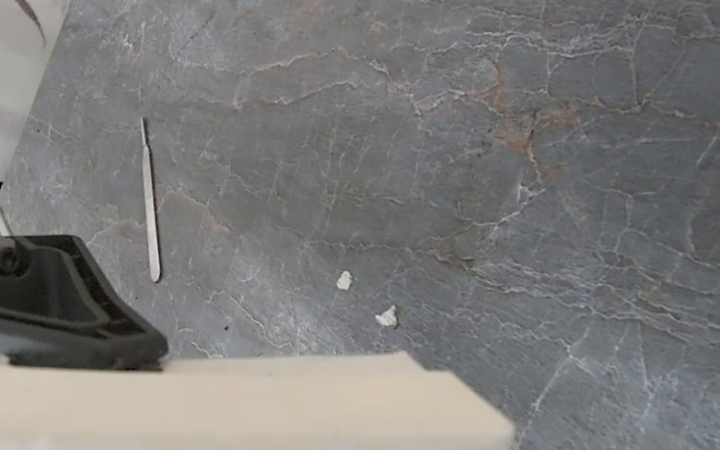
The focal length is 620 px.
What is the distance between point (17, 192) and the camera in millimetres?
565

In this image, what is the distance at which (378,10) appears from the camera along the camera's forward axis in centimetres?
32.7

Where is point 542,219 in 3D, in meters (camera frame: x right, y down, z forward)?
(0.062, -0.001, 0.257)

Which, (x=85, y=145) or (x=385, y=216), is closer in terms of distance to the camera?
(x=385, y=216)

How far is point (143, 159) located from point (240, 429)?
394mm

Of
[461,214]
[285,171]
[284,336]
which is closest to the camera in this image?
[461,214]

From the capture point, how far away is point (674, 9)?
24.8 centimetres

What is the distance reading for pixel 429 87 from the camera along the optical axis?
0.983ft

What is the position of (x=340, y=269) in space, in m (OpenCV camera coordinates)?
(-0.012, 0.020, 0.306)

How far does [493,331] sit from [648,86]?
0.093 m

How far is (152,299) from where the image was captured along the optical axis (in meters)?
0.394

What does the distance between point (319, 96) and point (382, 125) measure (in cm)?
4.6

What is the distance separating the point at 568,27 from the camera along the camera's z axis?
0.269 meters

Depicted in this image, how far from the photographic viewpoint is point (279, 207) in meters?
0.340

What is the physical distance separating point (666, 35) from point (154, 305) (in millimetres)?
292

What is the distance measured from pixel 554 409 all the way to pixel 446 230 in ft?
0.252

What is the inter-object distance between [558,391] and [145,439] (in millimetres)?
199

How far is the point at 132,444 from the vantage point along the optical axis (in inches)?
2.52

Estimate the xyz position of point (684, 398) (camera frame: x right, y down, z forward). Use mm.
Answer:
(93, 50, 220)

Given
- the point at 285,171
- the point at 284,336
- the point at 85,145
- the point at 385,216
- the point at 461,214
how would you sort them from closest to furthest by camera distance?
the point at 461,214, the point at 385,216, the point at 284,336, the point at 285,171, the point at 85,145

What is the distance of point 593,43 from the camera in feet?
0.857

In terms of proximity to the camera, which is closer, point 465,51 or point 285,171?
point 465,51

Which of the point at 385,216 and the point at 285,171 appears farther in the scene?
the point at 285,171
